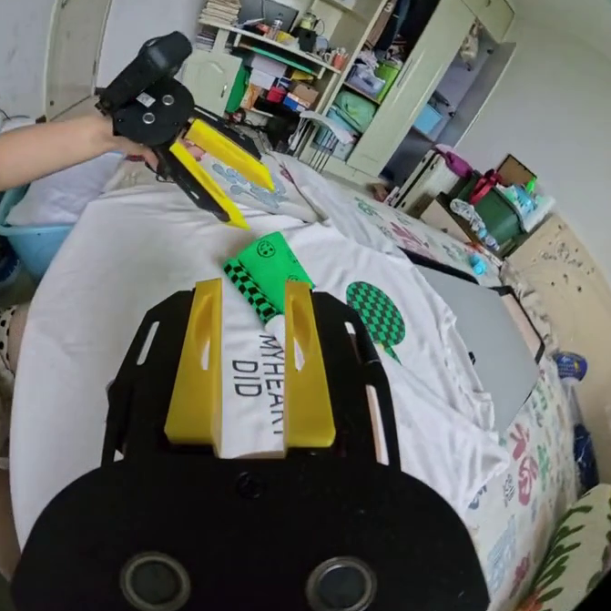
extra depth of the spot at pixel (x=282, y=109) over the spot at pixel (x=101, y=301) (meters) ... 1.9
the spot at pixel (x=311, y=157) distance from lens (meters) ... 2.3
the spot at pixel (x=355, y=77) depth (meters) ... 1.8
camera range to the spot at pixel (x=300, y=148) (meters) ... 2.2
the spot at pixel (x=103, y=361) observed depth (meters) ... 0.2
